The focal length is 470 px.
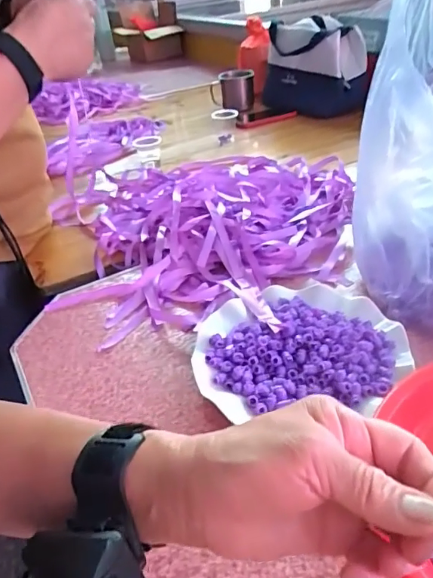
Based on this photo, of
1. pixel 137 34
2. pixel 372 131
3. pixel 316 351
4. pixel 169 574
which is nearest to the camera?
pixel 169 574

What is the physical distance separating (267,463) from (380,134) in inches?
13.39

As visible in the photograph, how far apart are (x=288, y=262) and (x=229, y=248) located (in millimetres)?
73

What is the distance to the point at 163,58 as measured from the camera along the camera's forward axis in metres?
1.934

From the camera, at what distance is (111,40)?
1963 mm

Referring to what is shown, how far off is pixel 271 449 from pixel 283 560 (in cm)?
12.1

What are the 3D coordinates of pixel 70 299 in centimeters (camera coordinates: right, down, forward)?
(-17.0, 1.3, 55.1)

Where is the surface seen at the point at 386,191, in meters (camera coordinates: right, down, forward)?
(0.167, -0.094, 0.460)

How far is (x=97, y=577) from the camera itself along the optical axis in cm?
20.0

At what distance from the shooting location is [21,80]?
18.09 inches

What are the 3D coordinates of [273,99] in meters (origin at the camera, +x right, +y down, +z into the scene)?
(0.149, -0.484, 1.234)

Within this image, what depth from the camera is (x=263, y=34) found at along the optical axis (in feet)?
4.274

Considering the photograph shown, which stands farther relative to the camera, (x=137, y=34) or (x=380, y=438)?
(x=137, y=34)

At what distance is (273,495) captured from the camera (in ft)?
0.675

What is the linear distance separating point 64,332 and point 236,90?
86.0cm

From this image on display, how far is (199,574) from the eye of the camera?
0.932 feet

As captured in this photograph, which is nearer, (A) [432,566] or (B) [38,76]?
(A) [432,566]

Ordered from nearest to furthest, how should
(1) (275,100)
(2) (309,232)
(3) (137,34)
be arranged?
1. (2) (309,232)
2. (1) (275,100)
3. (3) (137,34)

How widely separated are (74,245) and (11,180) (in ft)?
0.391

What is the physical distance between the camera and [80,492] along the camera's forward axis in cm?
24.0

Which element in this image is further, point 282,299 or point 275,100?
point 275,100

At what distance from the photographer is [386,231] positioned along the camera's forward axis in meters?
0.474

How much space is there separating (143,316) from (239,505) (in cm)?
31.8
